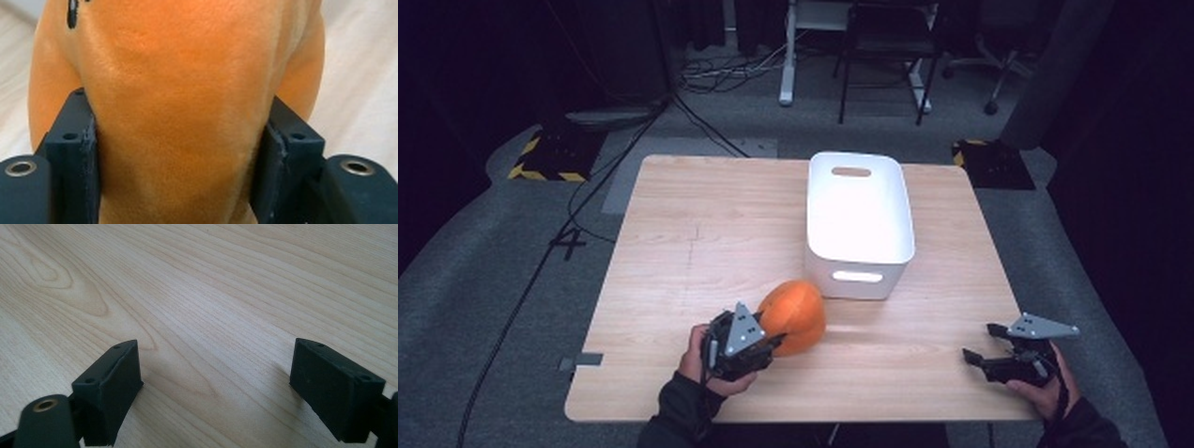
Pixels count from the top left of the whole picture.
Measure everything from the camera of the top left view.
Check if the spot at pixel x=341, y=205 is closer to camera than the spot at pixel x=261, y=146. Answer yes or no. yes
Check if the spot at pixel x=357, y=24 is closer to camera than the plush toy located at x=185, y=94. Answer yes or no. no
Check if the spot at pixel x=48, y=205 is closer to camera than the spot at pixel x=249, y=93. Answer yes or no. yes
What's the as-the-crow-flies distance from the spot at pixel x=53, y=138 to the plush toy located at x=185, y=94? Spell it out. thirty-two millimetres
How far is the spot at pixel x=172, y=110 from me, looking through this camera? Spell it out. eighty millimetres
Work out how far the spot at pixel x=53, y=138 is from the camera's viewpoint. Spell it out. seventy-six millimetres
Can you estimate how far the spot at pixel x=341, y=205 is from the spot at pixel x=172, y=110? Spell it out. thirty-nine millimetres
